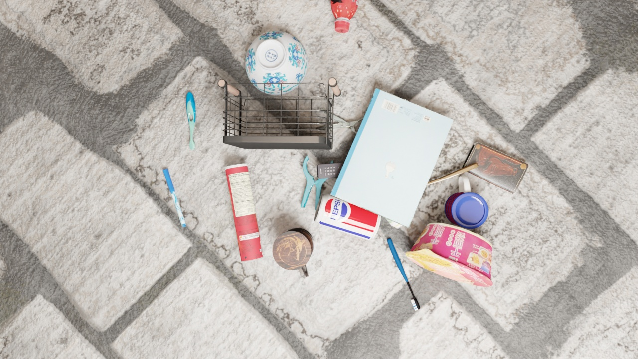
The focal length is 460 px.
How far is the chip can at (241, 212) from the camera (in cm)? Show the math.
Edges: (236, 164), (253, 259)
True span parallel to the image plane: about 21.7 cm
Span in pixels = sqrt((253 - 236)^2 + (259 - 164)^2) = 97 px
Depth = focal length * true span / span in pixels = 460 * 21.7 / 97 = 102.9 cm
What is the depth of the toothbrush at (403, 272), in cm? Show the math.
Edges: (387, 238), (418, 310)
True span parallel to the image plane: about 17.3 cm
Span in pixels = sqrt((418 - 387)^2 + (310 - 238)^2) = 78 px
Depth = focal length * true span / span in pixels = 460 * 17.3 / 78 = 102.0 cm
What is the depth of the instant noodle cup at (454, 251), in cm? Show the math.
Edges: (406, 252), (492, 283)
True span parallel to the image plane: about 18.7 cm
Span in pixels = sqrt((492 - 406)^2 + (283 - 252)^2) = 91 px
Depth = focal length * true span / span in pixels = 460 * 18.7 / 91 = 94.5 cm
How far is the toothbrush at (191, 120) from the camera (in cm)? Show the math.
Edges: (190, 91), (193, 149)
True span parallel to the image plane: about 13.3 cm
Span in pixels = sqrt((193 - 190)^2 + (149 - 91)^2) = 58 px
Depth = focal length * true span / span in pixels = 460 * 13.3 / 58 = 105.5 cm
